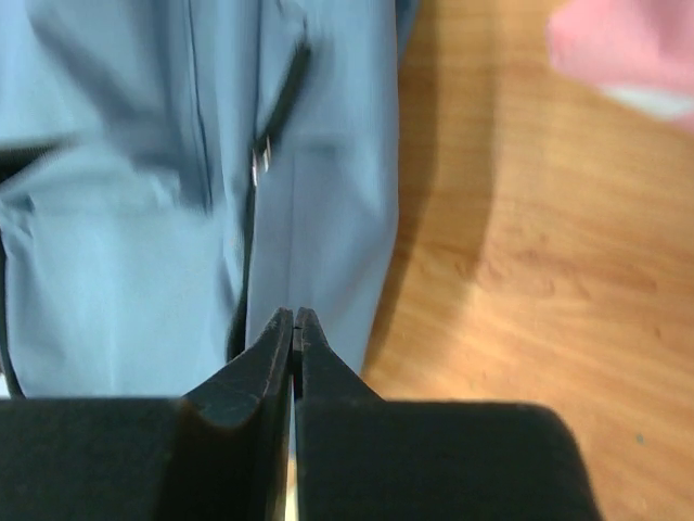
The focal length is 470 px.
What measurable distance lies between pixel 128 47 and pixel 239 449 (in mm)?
211

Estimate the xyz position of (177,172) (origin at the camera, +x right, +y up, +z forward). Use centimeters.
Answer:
(-7.4, 3.9, 19.9)

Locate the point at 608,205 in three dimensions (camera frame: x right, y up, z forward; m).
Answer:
(0.106, 0.022, 0.195)

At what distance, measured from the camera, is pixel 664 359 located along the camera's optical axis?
194mm

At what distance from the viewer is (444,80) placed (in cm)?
22.6

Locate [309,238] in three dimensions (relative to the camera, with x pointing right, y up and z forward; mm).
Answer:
(-15, 9, 184)

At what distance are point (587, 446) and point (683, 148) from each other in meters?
0.133

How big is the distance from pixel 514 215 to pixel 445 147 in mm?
47

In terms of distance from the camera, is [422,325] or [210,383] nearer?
[210,383]

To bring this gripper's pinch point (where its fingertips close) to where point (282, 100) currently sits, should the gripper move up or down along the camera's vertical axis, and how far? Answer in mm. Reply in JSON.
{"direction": "up", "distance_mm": 80}

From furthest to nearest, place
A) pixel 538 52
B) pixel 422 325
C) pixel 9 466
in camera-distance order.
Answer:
pixel 422 325 → pixel 538 52 → pixel 9 466

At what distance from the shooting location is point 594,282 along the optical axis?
0.204 m

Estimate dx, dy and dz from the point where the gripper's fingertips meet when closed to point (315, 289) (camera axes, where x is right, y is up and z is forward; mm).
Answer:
(3, 7, 39)

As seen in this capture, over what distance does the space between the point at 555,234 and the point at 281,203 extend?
12.0 centimetres

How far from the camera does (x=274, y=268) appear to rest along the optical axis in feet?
0.603

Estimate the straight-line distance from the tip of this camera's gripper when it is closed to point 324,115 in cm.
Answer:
8.2

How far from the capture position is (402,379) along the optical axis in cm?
27.3

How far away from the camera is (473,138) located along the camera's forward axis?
0.223 m

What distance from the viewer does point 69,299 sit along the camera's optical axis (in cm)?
25.3

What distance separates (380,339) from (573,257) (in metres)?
0.116

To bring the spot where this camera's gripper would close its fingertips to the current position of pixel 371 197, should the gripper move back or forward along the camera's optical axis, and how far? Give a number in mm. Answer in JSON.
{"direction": "forward", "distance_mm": 38}

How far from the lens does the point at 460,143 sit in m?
0.227

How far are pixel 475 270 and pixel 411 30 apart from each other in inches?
4.80

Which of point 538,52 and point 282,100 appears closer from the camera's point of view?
point 282,100

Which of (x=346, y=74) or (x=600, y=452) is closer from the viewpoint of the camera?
(x=346, y=74)

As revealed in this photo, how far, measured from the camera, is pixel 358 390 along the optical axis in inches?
3.24

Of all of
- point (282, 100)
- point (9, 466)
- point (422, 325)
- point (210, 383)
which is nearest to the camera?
point (9, 466)
